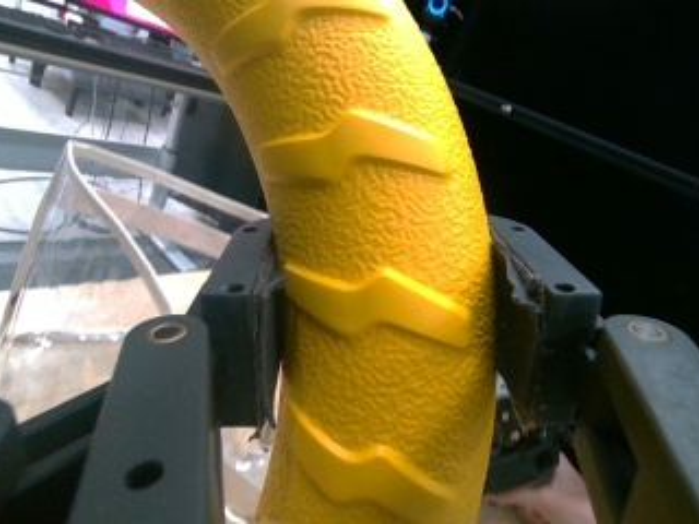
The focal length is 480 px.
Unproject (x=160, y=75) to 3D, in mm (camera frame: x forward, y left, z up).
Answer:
(1127, 451, 446)

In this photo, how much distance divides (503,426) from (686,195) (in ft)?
2.986

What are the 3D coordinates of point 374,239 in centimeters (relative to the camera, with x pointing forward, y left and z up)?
(8.2, -0.4, 0.4)

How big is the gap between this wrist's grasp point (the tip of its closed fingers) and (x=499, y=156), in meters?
1.346

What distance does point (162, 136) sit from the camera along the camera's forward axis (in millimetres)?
2137

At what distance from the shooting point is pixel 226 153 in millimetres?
2070

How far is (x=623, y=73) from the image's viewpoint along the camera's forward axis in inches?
44.84

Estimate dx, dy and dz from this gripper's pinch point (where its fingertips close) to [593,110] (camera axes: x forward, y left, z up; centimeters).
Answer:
(107.0, -60.2, 38.9)

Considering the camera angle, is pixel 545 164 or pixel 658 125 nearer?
pixel 658 125

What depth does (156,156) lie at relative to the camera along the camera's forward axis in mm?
1965

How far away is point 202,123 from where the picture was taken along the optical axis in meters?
2.129

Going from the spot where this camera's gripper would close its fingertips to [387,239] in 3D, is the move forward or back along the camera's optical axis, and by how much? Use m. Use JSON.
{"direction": "back", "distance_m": 0.032}

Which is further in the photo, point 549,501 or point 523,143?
point 523,143

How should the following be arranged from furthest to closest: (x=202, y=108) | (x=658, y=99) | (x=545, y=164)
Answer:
(x=202, y=108) → (x=545, y=164) → (x=658, y=99)

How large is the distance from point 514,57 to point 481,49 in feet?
0.338

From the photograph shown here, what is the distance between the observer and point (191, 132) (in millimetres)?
2167

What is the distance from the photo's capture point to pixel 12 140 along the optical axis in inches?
63.55

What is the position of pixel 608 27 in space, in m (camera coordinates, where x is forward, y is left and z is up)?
(1.155, -0.636, 0.577)

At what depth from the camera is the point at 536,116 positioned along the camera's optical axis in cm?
125.7

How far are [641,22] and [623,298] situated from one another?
0.664 meters

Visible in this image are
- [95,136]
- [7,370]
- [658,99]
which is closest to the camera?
[7,370]

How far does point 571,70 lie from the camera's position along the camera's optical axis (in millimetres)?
1209

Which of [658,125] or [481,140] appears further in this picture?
[481,140]

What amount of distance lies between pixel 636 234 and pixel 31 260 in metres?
1.239

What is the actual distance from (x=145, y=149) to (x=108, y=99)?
0.446 meters

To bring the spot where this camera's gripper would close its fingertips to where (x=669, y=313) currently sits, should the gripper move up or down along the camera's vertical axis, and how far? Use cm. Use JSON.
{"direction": "down", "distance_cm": 11.7}

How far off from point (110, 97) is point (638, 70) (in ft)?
6.765
